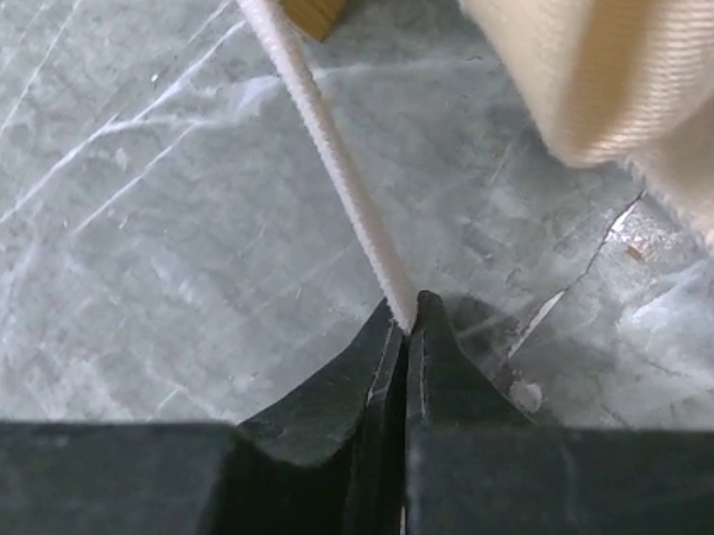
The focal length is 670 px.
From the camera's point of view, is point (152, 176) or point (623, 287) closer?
point (623, 287)

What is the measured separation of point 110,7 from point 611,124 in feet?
0.79

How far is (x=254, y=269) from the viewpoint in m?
0.19

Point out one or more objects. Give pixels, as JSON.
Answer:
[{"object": "thin white cord", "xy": [308, 112]}]

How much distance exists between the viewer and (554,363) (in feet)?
0.45

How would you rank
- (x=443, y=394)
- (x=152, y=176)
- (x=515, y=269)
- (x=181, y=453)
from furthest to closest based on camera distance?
1. (x=152, y=176)
2. (x=515, y=269)
3. (x=443, y=394)
4. (x=181, y=453)

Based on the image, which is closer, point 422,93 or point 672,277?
point 672,277

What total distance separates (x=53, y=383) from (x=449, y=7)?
166 mm

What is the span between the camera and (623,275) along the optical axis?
0.13 meters

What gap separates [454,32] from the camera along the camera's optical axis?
16.6cm

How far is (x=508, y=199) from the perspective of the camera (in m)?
0.15

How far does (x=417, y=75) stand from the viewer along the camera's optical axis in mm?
170

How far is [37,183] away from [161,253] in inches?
2.95

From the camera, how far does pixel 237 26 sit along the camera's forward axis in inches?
8.36

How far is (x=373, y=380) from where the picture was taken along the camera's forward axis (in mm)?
95

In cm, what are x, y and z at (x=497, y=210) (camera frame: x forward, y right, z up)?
(15.0, 3.2, 1.3)

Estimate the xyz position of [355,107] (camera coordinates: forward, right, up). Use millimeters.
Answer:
(179, 0, 43)

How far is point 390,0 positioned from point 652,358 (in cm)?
11.7
